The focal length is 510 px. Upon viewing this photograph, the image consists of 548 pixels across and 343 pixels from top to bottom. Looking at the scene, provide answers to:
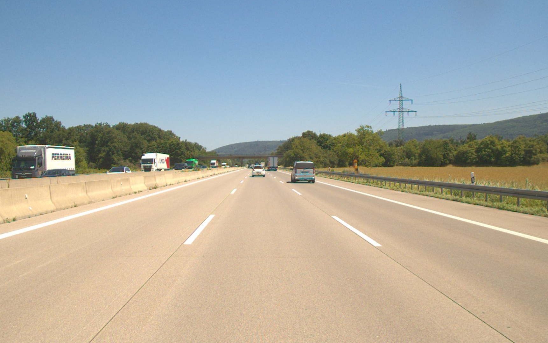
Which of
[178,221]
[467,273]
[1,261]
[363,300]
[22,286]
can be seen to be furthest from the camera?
[178,221]

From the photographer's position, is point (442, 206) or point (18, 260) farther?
point (442, 206)

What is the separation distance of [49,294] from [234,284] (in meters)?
2.19

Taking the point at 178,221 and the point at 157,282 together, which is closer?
the point at 157,282

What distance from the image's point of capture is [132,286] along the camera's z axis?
6.42 meters

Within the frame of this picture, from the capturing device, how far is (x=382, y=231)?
12.1 metres

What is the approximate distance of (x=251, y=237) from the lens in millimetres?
10852

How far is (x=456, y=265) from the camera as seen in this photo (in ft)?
26.4

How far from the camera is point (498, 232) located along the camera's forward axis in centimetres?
1225

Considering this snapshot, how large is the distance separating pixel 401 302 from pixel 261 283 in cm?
179

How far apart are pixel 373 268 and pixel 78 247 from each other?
5.35 meters

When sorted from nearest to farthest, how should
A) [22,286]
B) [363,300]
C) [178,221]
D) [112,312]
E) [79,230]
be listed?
1. [112,312]
2. [363,300]
3. [22,286]
4. [79,230]
5. [178,221]

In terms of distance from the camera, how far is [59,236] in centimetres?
1092

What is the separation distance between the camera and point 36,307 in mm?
5485

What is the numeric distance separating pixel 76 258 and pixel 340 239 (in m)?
5.18

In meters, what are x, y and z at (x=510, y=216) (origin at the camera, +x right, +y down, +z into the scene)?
(7.45, 1.34, 16.25)

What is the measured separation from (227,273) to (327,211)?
33.0 ft

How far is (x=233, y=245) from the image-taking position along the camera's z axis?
9.88 meters

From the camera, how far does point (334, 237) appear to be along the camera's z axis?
36.4ft

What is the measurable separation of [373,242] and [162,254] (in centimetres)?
422

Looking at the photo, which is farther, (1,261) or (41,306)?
(1,261)

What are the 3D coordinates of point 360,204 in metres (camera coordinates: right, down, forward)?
(3.41, 1.24, 20.24)

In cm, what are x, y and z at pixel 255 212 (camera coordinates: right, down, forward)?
(-60, 127, 1681)
